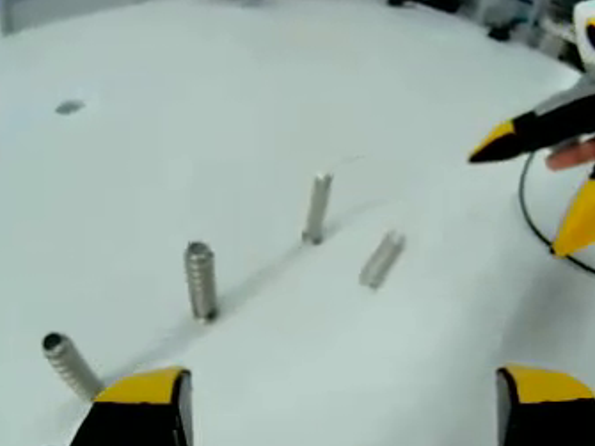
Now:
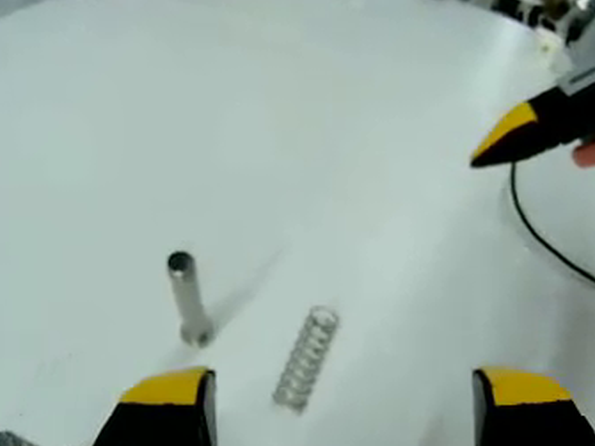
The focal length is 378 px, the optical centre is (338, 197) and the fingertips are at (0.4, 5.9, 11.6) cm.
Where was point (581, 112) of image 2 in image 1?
[548, 128]
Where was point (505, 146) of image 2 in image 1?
[492, 149]
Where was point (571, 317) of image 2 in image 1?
[553, 293]
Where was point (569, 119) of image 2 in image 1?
[539, 133]
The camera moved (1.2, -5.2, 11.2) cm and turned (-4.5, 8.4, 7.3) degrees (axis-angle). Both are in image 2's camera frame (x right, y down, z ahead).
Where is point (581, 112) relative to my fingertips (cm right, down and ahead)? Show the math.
Same point in image 1: (548, 128)
Lens distortion: too large to triangulate
Estimated depth ~ 17.1 cm
Right of the camera ~ 13.2 cm
Down from the camera ~ -4.6 cm
From the fingertips = (right, down, depth) - fingertips = (13.2, -4.6, 17.1) - (0.4, 5.9, 11.6) = (12.8, -10.5, 5.5) cm
Would closing now pinch that exact spot? no
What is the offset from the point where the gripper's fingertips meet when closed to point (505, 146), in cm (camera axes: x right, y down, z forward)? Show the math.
Same point in image 1: (492, 149)
Lens distortion: too large to triangulate
Estimated depth ~ 19.4 cm
Right of the camera ~ 9.2 cm
Down from the camera ~ -2.8 cm
From the fingertips = (right, down, depth) - fingertips = (9.2, -2.8, 19.4) - (0.4, 5.9, 11.6) = (8.8, -8.7, 7.8) cm
Would closing now pinch that exact spot? no
